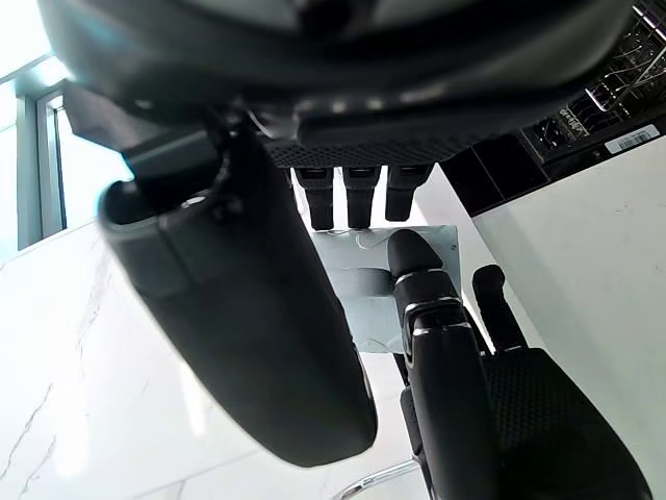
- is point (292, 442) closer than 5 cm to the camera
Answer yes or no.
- no
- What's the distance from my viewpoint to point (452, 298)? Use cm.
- It's about 11.0 cm away.
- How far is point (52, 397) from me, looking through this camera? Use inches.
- Close to 23.3 in.
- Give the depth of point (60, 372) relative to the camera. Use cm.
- It's about 60.9 cm away.
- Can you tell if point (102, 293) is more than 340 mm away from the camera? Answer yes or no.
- yes
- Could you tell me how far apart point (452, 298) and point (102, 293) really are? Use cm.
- approx 78.1 cm
